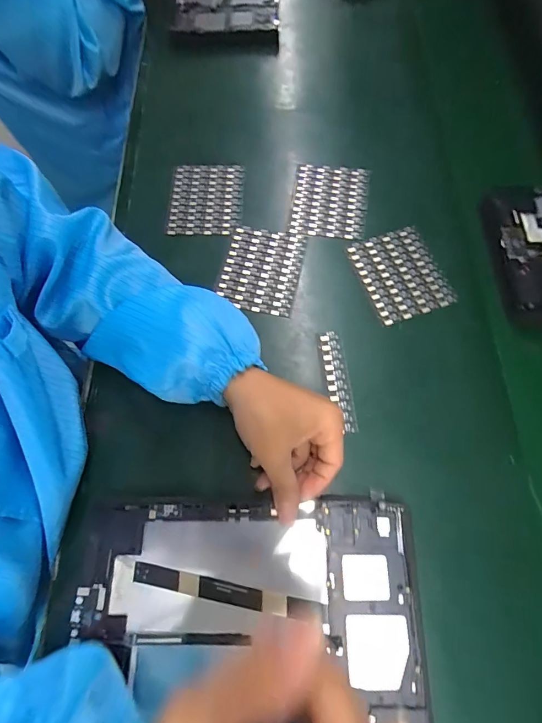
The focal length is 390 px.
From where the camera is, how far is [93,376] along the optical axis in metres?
0.375

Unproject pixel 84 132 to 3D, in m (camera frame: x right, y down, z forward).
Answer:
(-0.328, -0.403, 0.699)

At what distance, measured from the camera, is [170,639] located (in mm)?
277

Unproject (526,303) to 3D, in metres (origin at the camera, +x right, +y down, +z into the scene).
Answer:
(0.245, -0.056, 0.377)

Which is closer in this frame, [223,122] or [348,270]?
[348,270]

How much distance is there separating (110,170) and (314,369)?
25.00 inches

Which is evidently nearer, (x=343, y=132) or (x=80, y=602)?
(x=80, y=602)

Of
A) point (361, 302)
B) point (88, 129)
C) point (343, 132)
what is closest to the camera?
point (361, 302)

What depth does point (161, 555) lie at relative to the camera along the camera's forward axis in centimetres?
29.9

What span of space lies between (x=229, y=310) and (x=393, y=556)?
23.4 centimetres

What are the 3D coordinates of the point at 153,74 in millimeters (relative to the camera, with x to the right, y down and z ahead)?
(-177, -433, 599)

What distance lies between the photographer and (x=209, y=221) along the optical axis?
0.447 m

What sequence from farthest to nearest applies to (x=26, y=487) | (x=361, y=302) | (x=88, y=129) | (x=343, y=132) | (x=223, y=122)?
(x=343, y=132), (x=88, y=129), (x=223, y=122), (x=361, y=302), (x=26, y=487)

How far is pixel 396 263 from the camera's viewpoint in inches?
16.46

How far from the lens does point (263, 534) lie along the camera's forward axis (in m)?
0.301

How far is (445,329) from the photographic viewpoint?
39.2cm

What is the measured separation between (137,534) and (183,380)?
0.407 feet

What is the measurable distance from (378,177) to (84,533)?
1040 millimetres

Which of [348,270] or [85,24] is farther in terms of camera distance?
[85,24]

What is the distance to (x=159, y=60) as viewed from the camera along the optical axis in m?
0.605

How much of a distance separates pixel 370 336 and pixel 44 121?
0.704 meters

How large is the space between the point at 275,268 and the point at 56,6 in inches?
18.47

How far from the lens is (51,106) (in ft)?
2.152
